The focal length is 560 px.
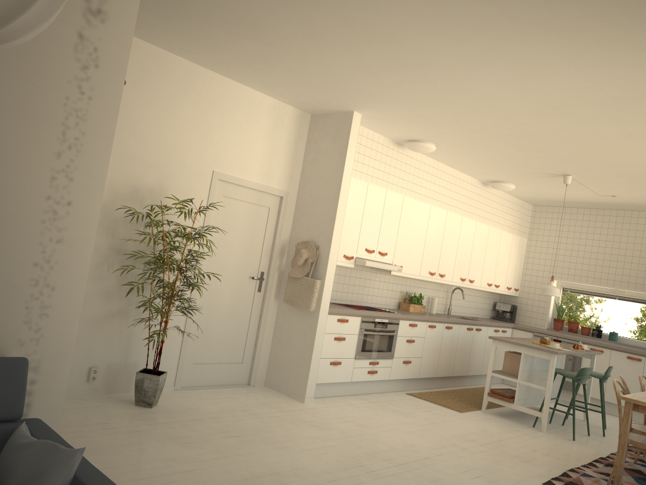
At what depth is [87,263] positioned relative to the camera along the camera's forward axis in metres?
2.63

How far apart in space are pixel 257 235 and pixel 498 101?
8.51 ft

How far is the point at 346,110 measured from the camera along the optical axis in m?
5.58

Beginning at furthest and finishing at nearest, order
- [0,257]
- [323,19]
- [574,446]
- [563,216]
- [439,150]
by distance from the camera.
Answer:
[563,216]
[439,150]
[574,446]
[323,19]
[0,257]

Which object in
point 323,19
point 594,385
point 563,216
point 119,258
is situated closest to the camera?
point 323,19

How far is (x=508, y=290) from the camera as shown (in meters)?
8.93

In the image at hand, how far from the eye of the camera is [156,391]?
174 inches

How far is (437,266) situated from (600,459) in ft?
9.78

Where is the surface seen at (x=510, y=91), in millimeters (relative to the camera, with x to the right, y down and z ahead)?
(1433, -1126, 4285)

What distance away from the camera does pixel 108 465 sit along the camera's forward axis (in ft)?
10.6

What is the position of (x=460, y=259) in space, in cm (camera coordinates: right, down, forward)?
(192, 30, 779)

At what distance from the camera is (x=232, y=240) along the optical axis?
5.42 meters

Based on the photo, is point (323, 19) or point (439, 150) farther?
point (439, 150)

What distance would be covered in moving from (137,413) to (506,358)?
13.5ft

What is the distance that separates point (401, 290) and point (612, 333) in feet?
11.0

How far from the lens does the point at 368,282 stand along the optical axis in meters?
6.91

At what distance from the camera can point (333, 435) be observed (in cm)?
455

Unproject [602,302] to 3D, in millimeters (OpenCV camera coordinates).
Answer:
(4252, 968, 8502)

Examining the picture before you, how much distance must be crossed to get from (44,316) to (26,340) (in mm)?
123

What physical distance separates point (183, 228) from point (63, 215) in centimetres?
171

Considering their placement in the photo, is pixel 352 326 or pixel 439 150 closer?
pixel 352 326

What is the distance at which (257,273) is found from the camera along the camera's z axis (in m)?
5.68

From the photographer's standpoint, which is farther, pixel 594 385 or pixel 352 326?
pixel 594 385
